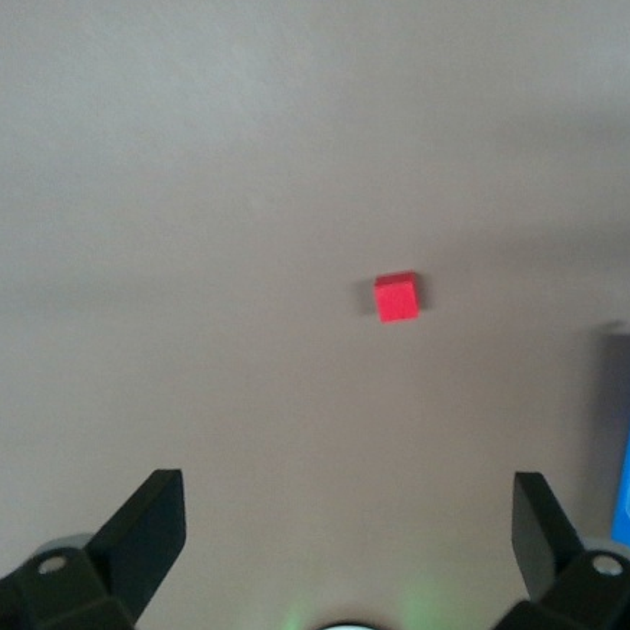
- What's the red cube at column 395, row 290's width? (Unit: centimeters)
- around 3.7 cm
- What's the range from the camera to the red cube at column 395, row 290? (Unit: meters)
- around 0.512 m
